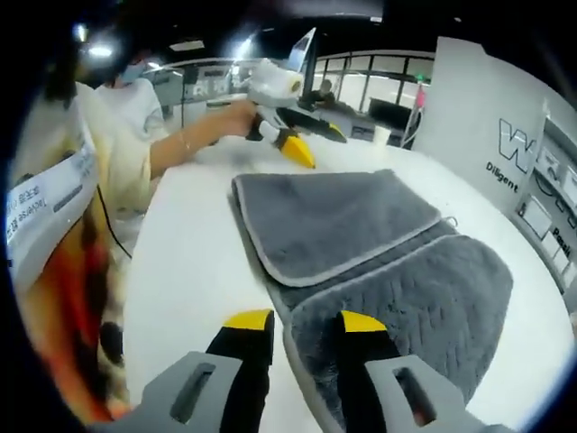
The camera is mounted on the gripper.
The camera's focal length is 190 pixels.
Q1. What's the z-distance of the point at <208, 218> from the camera in mm? Answer in a sentence.
A1. It's about 208 millimeters away.

Q2. What's the z-distance of the point at <228, 200> from the camera in mm? Answer in a sentence.
A2. It's about 243 millimeters away.

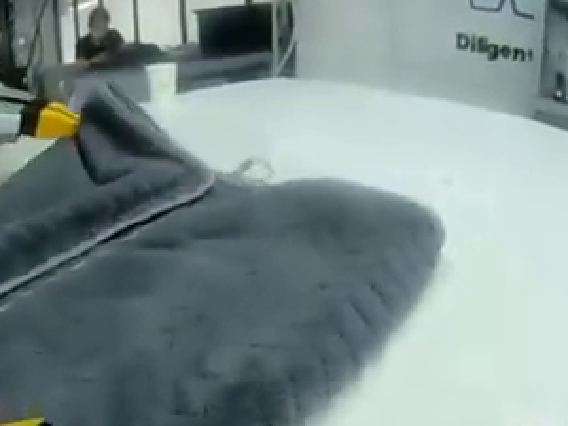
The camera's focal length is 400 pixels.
Q3. What's the z-distance of the point at <548, 106> from the camera in mm? Answer in a sentence.
A3. It's about 1549 millimeters away.

Q4. What's the z-distance of the point at <36, 413> from the camera in mm? Answer in a sentence.
A4. It's about 128 millimeters away.

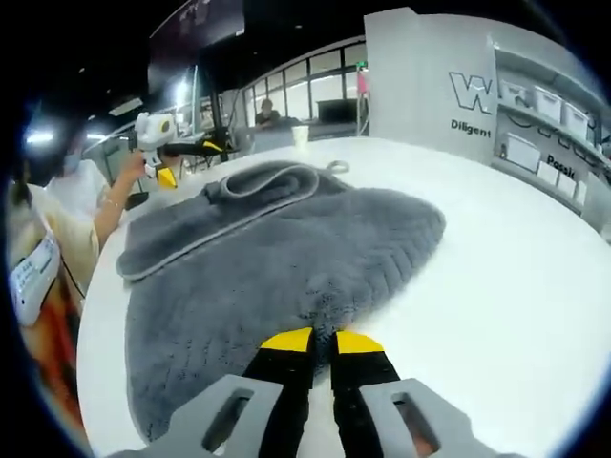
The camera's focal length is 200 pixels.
Q5. What's the z-distance of the point at <344, 207> from the camera in mm? Answer in a sentence.
A5. It's about 230 millimeters away.

Q6. What's the z-distance of the point at <306, 231> from the camera in mm? Answer in a sentence.
A6. It's about 198 millimeters away.

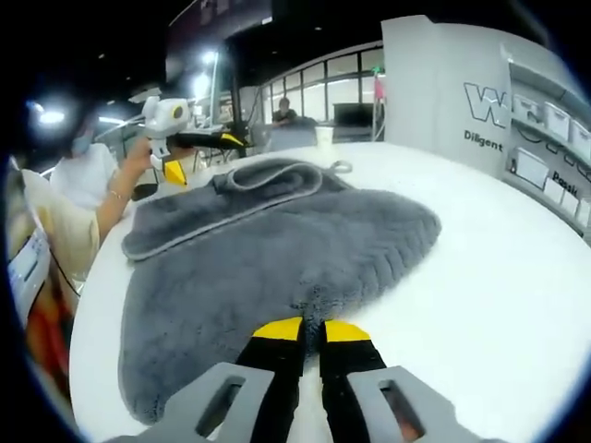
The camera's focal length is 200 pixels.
Q7. What's the z-distance of the point at <175, 117> from the camera in mm? Answer in a sentence.
A7. It's about 235 millimeters away.

Q8. What's the z-distance of the point at <269, 344> from the camera in mm? Answer in a sentence.
A8. It's about 77 millimeters away.

